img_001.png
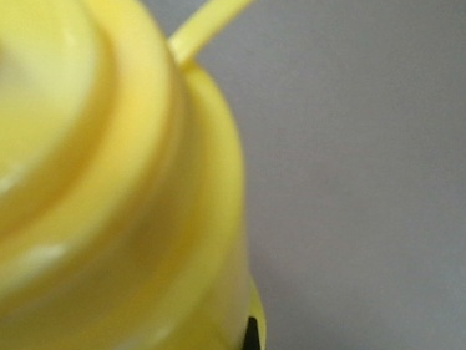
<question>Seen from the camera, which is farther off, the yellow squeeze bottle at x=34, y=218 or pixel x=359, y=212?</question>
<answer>pixel x=359, y=212</answer>
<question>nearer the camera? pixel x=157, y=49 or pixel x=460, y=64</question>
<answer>pixel x=157, y=49</answer>
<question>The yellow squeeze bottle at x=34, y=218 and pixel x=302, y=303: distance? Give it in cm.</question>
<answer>28.4 cm</answer>
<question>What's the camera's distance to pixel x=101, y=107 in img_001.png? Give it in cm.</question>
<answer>6.3 cm</answer>
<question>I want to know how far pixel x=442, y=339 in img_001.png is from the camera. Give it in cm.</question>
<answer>31.1 cm</answer>
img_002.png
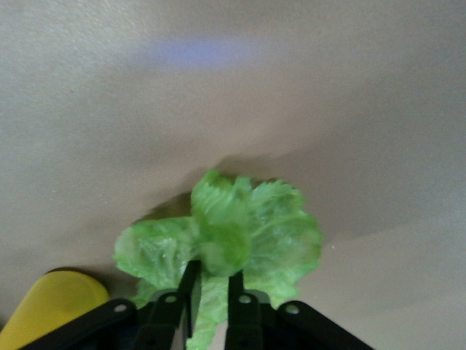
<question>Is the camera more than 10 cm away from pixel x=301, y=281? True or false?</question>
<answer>true</answer>
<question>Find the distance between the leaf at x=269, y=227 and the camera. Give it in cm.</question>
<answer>14.1 cm</answer>
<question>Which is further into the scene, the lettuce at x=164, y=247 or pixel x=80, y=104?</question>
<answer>the lettuce at x=164, y=247</answer>
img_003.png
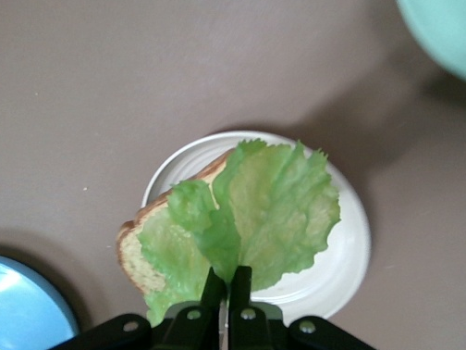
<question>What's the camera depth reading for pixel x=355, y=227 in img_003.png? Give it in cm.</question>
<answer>28.6 cm</answer>
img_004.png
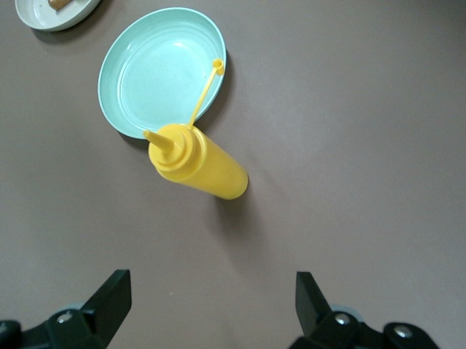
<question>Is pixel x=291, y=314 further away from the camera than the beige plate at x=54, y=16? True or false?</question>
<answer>false</answer>
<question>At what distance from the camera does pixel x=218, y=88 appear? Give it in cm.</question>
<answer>34.7 cm</answer>
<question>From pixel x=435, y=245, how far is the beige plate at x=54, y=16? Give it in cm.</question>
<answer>67.1 cm</answer>
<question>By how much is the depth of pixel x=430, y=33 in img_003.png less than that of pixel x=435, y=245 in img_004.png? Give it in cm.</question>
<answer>5.9 cm</answer>
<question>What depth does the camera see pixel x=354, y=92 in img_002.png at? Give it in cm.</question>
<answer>11.8 cm</answer>
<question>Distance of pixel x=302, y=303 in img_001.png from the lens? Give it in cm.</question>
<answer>31.8 cm</answer>
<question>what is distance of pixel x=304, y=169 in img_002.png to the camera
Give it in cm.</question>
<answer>13.8 cm</answer>
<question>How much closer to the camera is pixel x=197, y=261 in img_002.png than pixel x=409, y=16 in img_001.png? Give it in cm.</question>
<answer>15.7 cm</answer>
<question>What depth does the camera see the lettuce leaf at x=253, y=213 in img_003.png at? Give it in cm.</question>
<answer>16.4 cm</answer>
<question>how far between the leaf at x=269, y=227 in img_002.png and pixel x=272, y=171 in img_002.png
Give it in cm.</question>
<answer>2.8 cm</answer>
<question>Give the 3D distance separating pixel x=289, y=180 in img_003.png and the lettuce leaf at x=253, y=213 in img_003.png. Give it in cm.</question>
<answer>2.3 cm</answer>
